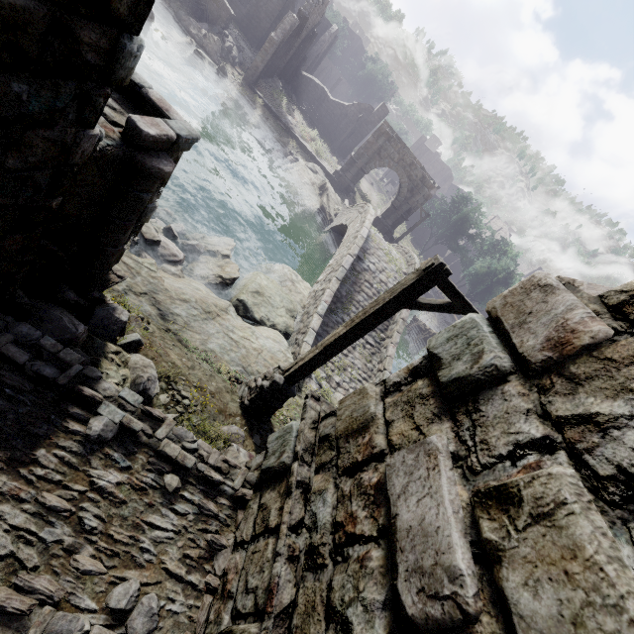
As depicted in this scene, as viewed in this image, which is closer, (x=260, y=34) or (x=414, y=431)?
(x=414, y=431)

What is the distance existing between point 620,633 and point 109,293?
25.5 ft

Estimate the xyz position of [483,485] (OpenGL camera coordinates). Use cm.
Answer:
(103, -104, -195)

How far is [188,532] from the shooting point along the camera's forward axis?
10.9ft

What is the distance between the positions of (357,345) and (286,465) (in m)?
9.73

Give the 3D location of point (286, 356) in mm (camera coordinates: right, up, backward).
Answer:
(-897, -1161, -9406)

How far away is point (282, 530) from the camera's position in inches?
107

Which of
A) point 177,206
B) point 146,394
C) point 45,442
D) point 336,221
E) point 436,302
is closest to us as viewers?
point 45,442

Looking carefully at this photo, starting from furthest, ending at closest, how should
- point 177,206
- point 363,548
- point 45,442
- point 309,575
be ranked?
point 177,206 > point 45,442 > point 309,575 > point 363,548

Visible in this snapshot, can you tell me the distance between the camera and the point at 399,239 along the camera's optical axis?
95.0ft

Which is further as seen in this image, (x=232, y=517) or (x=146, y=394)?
(x=146, y=394)

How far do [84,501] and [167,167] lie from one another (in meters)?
3.65

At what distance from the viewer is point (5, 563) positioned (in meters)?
2.39

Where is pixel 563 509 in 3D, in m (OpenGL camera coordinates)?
(1.20, -0.94, -1.55)

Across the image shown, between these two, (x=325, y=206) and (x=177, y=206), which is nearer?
(x=177, y=206)

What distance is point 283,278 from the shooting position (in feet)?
44.2

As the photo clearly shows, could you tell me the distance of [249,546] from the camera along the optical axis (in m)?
3.28

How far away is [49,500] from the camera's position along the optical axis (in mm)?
2715

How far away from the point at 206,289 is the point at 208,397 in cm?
416

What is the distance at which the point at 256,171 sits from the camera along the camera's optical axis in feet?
71.6

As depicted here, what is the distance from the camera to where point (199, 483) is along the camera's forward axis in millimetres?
3625

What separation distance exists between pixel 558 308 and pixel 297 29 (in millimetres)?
34061

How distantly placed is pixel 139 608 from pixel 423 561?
2.53 metres
